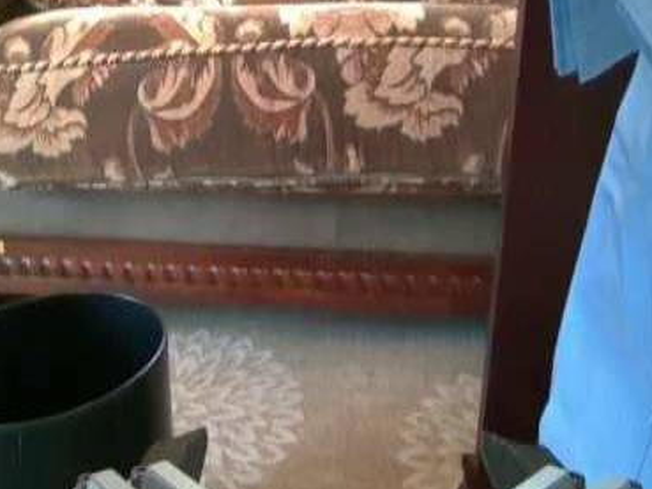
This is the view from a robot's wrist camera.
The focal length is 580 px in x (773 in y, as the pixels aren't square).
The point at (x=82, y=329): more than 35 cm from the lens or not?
Yes.
